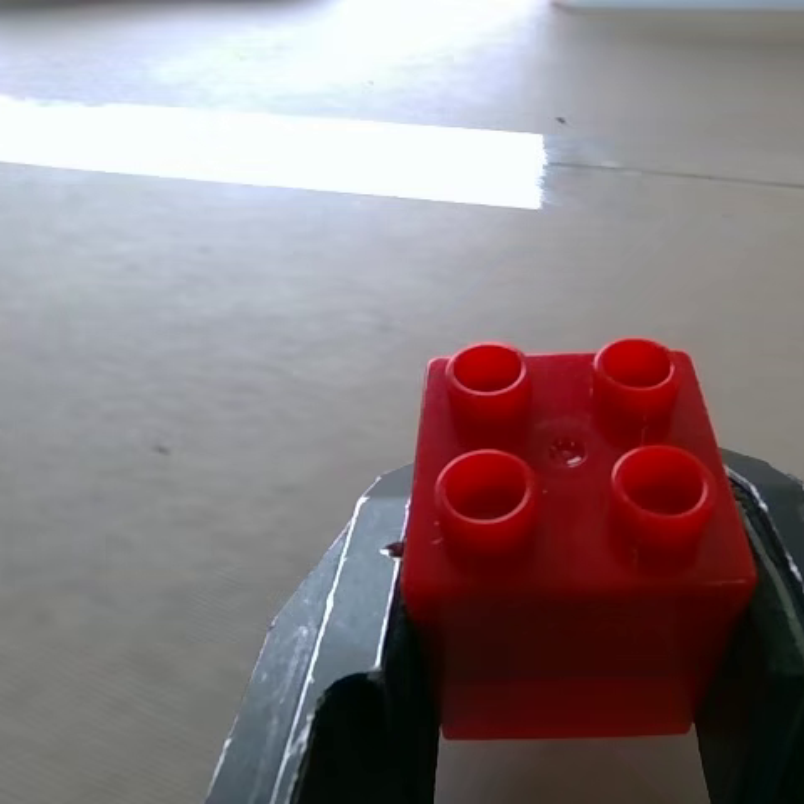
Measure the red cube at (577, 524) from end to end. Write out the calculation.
Physical size: about 4.4 cm
Opposite edges: (573, 353), (582, 735)
Apparent size = sqrt((582 - 573)^2 + (735 - 353)^2) = 382 px
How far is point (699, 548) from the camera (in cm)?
6.3
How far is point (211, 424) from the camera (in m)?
0.135
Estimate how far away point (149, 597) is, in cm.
10.6
